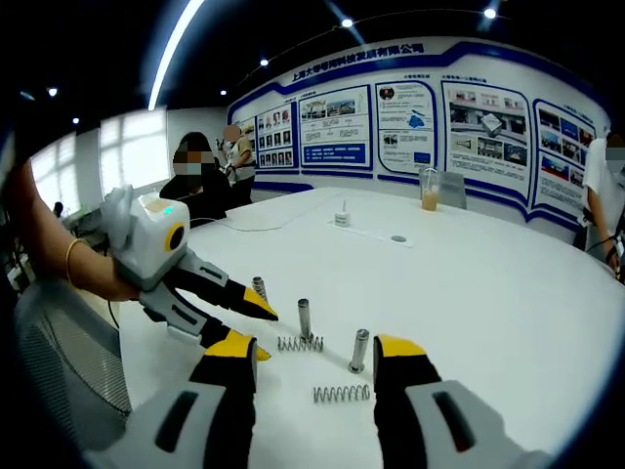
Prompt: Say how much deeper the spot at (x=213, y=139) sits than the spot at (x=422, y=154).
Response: 2.21 metres.

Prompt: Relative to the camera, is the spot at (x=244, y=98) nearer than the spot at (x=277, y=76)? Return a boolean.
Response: False

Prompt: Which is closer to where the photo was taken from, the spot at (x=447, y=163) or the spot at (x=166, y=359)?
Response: The spot at (x=166, y=359).

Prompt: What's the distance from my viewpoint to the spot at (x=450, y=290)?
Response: 0.29 metres.

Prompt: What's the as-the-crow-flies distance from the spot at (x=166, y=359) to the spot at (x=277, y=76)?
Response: 3.82 metres.

